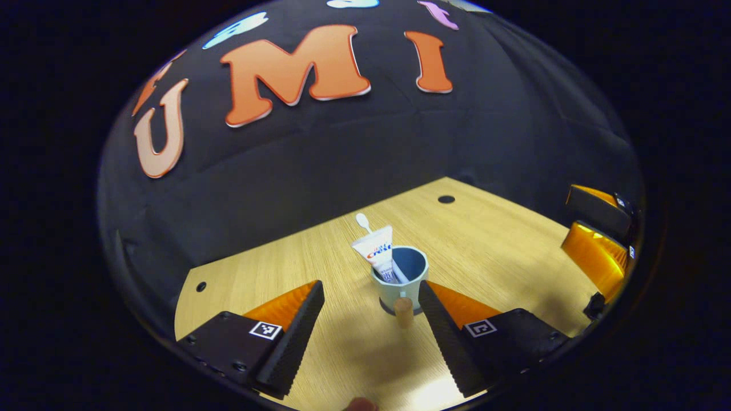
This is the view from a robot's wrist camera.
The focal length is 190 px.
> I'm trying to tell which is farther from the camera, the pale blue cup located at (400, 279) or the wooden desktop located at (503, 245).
the wooden desktop
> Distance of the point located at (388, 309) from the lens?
21.0 cm
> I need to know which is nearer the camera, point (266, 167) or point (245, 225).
point (266, 167)
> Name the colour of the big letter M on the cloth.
The letter M is orange.
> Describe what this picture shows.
A wide-angle view from a gripper with black and orange fingers shows a cup holding a Crest toothpaste tube and what looks like a toothbrush on a light wooden tabletop, with large letters on a dark cloth behind it.
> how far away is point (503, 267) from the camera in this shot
21.6 cm
